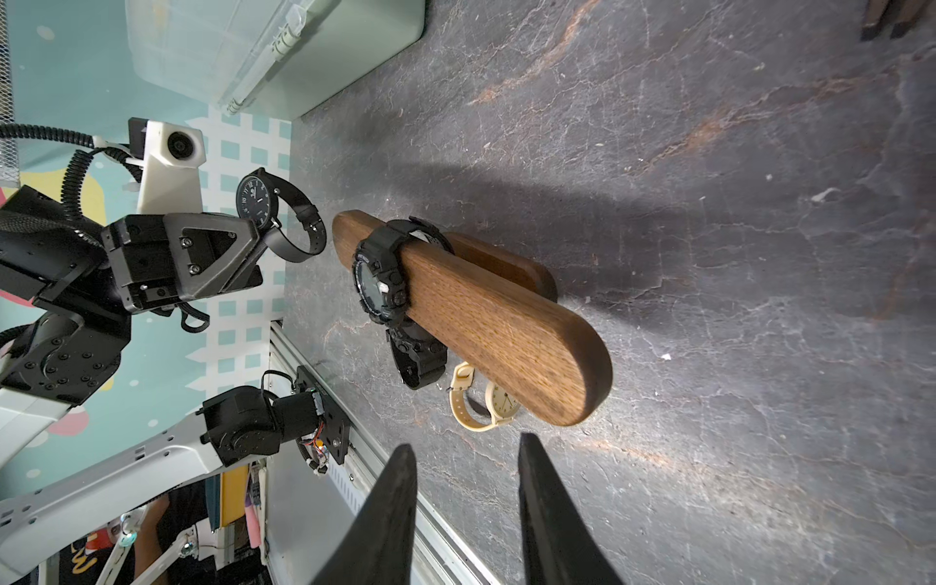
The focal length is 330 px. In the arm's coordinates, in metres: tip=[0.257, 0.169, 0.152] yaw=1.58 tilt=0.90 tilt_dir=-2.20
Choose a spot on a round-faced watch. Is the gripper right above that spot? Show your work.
Round-faced watch: at (259, 198)
Going straight down, the gripper lands at: (570, 412)
Gap right in the picture: about -0.220 m
Gap up in the picture: about 0.113 m
Picture right, in the arm's axes = (cos(yaw), sin(yaw)) = (cos(1.58), sin(1.58)) = (-0.009, 1.000)
Picture up, in the arm's axes = (-sin(yaw), cos(yaw)) = (-1.000, -0.009)
Move = gap right * picture right + gap up * picture up = -0.220 * (-0.009, 1.000) + 0.113 * (-1.000, -0.009) = (-0.111, -0.221) m
Goal = tip + move = (0.257, 0.169) + (-0.111, -0.221) = (0.146, -0.052) m
Length of the move = sqrt((-0.111)^2 + (-0.221)^2) = 0.247 m
Lined up (within 0.02 m)? 0.247 >= 0.02, so no
